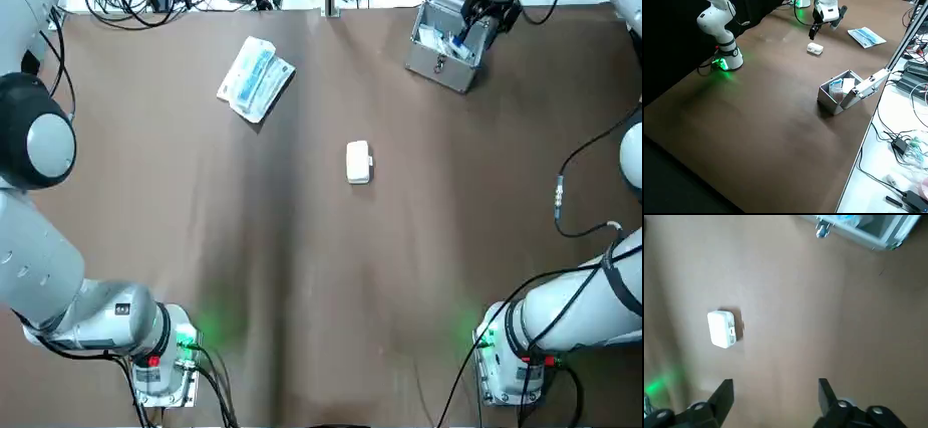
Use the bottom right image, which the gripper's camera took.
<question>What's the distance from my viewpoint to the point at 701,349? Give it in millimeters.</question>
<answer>Maybe 629 mm.</answer>
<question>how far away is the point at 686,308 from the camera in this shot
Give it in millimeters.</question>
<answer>It's 582 mm away.</answer>
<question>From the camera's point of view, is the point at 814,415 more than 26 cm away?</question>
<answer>yes</answer>
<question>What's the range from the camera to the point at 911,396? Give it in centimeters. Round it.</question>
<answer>Maybe 47 cm.</answer>
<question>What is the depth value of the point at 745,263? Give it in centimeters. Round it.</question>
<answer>About 47 cm.</answer>
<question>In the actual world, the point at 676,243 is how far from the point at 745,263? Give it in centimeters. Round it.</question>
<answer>It comes to 23 cm.</answer>
